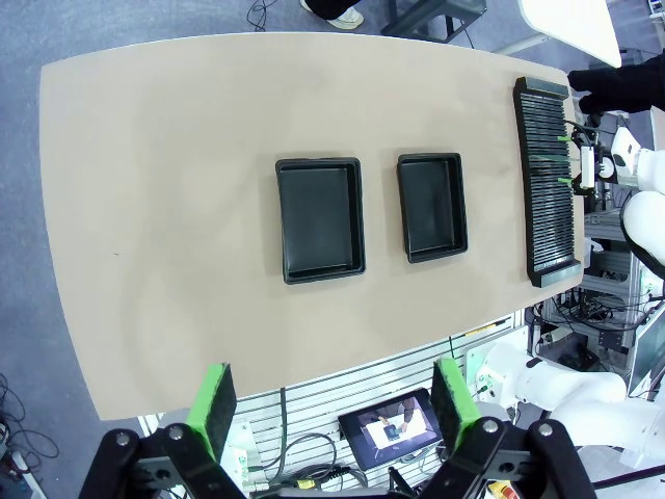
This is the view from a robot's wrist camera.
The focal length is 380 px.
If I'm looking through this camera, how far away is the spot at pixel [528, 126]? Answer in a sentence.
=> The spot at pixel [528, 126] is at a depth of 72.7 cm.
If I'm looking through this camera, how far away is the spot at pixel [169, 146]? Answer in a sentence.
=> The spot at pixel [169, 146] is at a depth of 50.9 cm.
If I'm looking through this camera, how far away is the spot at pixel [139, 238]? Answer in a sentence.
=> The spot at pixel [139, 238] is at a depth of 51.1 cm.
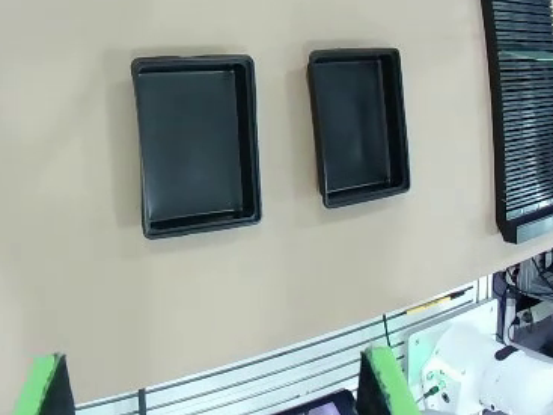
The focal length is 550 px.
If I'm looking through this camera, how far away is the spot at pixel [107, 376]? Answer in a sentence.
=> The spot at pixel [107, 376] is at a depth of 59.3 cm.
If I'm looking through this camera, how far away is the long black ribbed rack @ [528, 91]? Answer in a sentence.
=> The long black ribbed rack @ [528, 91] is at a depth of 82.0 cm.
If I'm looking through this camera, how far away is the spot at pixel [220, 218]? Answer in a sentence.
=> The spot at pixel [220, 218] is at a depth of 60.8 cm.
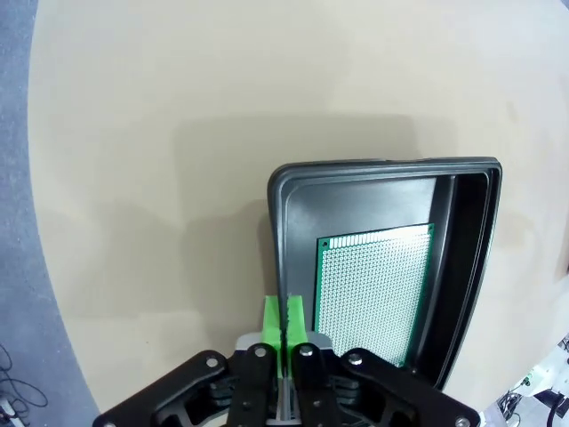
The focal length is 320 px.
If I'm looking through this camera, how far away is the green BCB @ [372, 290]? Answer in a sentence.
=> The green BCB @ [372, 290] is at a depth of 17.1 cm.
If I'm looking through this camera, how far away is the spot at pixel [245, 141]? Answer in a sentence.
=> The spot at pixel [245, 141] is at a depth of 14.7 cm.
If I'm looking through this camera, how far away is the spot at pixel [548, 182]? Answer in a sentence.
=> The spot at pixel [548, 182] is at a depth of 26.1 cm.
